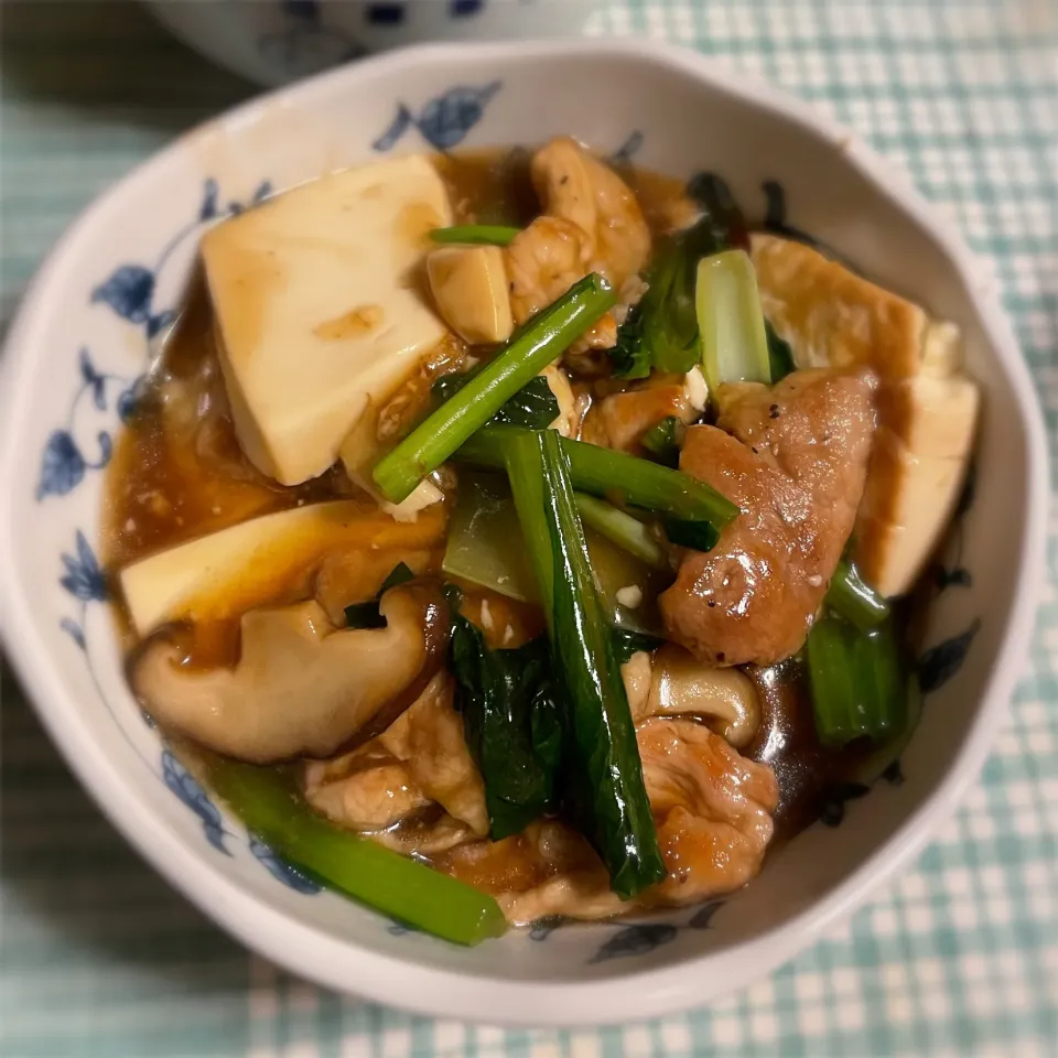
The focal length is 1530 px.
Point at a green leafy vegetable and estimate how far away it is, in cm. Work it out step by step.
Position in the image: (585, 672)
Endpoints: (532, 434), (635, 894)
Size in pixels = √((635 - 532)² + (894 - 434)²) = 471 px
Physical size ≈ 6.5 cm
Distance = focal length × physical size / size in pixels = 1530 × 6.5 / 471 = 21.1 cm
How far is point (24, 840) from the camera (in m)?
0.230
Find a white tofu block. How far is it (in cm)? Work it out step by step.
Position in the image: (323, 308)
Endpoints: (257, 466), (382, 162)
Size in pixels = √((382 - 257)² + (466 - 162)²) = 329 px
Physical size ≈ 5.0 cm
Distance = focal length × physical size / size in pixels = 1530 × 5.0 / 329 = 23.3 cm
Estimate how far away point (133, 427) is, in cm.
23.9
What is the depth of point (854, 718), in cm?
22.7
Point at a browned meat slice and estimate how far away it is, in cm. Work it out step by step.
Position in the image: (687, 822)
Endpoints: (482, 888), (776, 783)
Size in pixels = √((776 - 482)² + (888 - 783)²) = 312 px
Physical size ≈ 4.4 cm
Distance = focal length × physical size / size in pixels = 1530 × 4.4 / 312 = 21.6 cm
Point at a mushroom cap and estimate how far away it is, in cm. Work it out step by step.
Position in the image: (299, 679)
Endpoints: (149, 712), (444, 641)
Size in pixels = √((444 - 149)² + (712 - 641)²) = 303 px
Physical size ≈ 4.3 cm
Distance = focal length × physical size / size in pixels = 1530 × 4.3 / 303 = 21.7 cm
